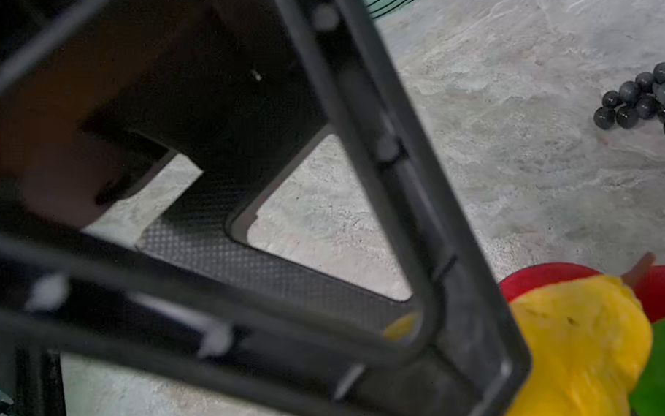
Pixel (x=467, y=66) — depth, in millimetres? 522 millimetres
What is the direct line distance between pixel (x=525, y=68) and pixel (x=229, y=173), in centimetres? 43.5 centimetres
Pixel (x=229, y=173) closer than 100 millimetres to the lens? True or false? false
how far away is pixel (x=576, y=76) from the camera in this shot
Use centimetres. 44.6 centimetres
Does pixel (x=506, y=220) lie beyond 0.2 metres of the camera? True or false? true
